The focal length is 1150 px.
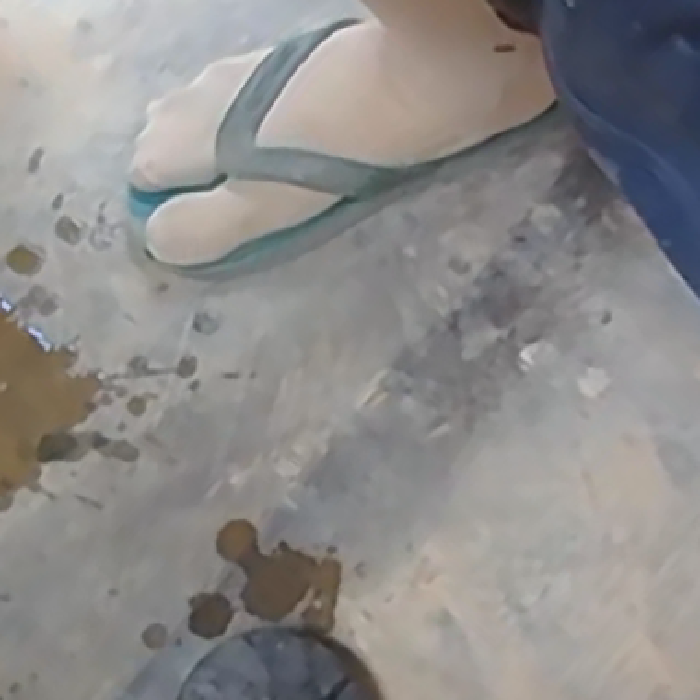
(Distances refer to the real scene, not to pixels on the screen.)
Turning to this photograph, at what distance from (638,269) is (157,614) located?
0.293m

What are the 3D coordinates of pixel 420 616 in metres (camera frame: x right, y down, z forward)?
(0.031, 0.116, 0.504)

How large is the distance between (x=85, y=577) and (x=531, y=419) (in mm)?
219

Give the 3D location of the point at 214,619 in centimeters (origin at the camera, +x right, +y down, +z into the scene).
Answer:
(-5.9, 11.7, 49.7)

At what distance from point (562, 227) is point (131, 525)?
0.267m

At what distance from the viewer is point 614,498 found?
0.535 metres

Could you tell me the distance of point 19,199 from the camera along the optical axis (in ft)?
1.963

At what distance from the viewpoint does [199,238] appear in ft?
1.843

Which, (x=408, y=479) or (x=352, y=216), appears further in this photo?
(x=352, y=216)

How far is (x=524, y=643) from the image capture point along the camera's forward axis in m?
0.501

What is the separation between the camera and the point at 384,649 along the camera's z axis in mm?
495

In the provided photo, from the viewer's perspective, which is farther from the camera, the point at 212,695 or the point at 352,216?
the point at 352,216

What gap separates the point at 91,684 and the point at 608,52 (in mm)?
351

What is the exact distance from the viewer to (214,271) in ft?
1.914

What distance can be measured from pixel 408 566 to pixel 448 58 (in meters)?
0.228

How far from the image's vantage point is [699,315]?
1.905 feet

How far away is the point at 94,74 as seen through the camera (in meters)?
0.644

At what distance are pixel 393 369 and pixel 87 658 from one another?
19.3 cm

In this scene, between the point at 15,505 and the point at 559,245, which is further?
the point at 559,245

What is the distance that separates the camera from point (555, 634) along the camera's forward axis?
1.649 ft

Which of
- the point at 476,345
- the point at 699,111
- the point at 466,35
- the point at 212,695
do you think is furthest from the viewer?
the point at 476,345

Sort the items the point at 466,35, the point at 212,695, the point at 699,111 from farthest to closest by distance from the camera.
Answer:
the point at 466,35 > the point at 212,695 > the point at 699,111

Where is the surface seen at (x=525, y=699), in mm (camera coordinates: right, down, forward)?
(74, 146, 490)
